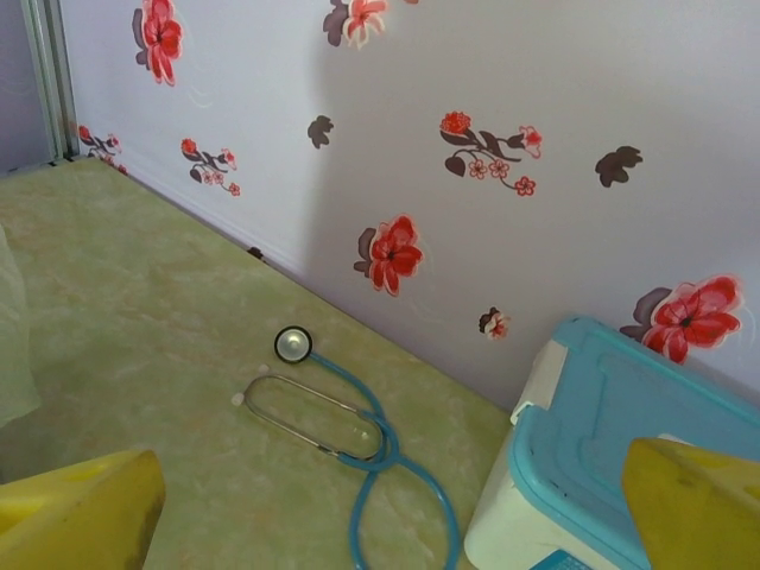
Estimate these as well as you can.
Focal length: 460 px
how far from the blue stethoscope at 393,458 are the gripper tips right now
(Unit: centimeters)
That's about 42.4 centimeters.
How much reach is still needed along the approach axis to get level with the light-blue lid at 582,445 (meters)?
That'd be 0.201 meters.
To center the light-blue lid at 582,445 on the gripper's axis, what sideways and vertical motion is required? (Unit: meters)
It's 0.152 meters right and 0.188 meters down in the gripper's frame.
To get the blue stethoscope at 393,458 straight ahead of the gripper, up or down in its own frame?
Go down.
